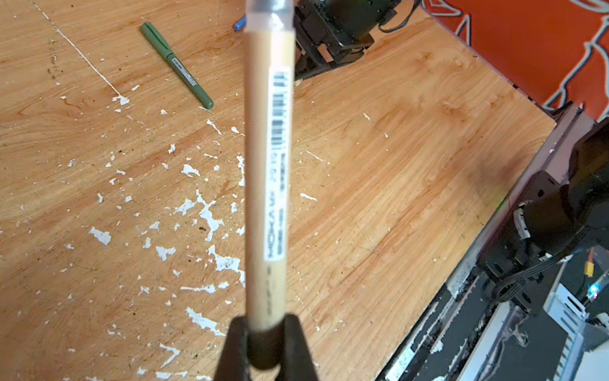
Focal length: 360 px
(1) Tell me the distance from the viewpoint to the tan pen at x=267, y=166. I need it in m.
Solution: 0.082
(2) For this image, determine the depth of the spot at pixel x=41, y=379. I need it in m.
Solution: 0.252
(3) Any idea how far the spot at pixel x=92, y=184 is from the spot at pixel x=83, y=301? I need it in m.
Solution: 0.095
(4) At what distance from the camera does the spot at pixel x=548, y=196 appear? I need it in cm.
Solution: 44.4
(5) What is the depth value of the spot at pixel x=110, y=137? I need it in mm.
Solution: 337
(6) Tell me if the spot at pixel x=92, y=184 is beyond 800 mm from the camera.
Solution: Nope.
